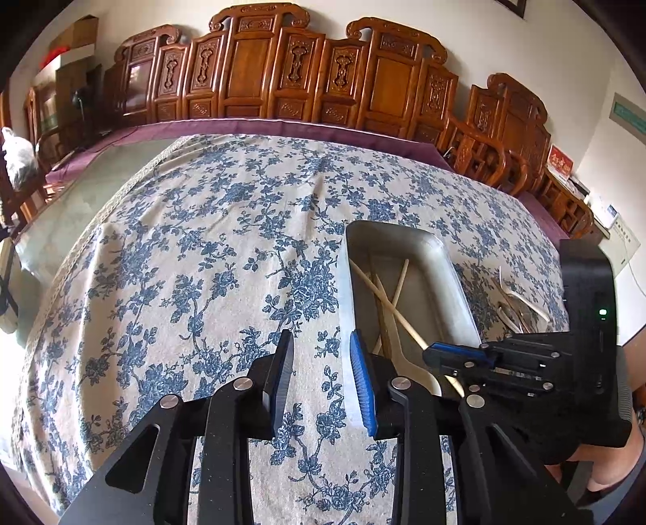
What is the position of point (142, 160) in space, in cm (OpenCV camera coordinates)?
(-42.2, -26.8, 42.2)

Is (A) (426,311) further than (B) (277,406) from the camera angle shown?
Yes

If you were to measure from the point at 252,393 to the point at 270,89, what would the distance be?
4.212ft

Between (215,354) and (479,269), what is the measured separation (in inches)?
14.89

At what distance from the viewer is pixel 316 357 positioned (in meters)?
0.217

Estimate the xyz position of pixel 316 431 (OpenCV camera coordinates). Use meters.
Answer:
(-0.005, 0.127, 0.173)

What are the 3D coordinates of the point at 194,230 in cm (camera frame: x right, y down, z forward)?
(-16.8, -5.8, 29.2)

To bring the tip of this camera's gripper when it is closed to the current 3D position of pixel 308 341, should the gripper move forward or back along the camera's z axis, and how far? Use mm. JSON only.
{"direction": "forward", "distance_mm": 96}

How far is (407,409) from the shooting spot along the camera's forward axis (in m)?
0.067

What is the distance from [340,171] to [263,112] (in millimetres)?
869

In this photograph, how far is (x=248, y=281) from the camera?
0.850 ft

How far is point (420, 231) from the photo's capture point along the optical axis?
0.277 metres

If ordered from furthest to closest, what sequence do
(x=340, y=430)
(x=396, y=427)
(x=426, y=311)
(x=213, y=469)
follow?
(x=426, y=311) > (x=340, y=430) > (x=396, y=427) > (x=213, y=469)

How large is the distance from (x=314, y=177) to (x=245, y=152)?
182 millimetres

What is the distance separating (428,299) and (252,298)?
202 millimetres

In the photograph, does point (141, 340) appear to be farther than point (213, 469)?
Yes

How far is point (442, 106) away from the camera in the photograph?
94.9cm

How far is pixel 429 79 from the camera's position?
872mm

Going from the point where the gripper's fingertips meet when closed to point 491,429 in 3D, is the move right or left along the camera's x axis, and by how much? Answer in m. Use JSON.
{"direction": "right", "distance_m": 0.052}

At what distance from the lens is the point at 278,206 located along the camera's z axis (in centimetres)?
35.3

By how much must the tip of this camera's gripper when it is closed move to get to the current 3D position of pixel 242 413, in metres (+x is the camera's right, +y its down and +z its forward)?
(-0.026, 0.011, -0.061)

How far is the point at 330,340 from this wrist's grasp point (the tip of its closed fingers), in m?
0.103

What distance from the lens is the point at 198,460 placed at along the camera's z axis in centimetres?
13.8

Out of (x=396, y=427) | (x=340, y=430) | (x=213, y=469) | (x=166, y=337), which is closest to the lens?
(x=213, y=469)

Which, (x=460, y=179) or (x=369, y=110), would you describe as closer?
(x=460, y=179)

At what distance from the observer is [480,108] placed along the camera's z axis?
3.028 ft

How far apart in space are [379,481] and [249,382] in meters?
0.163
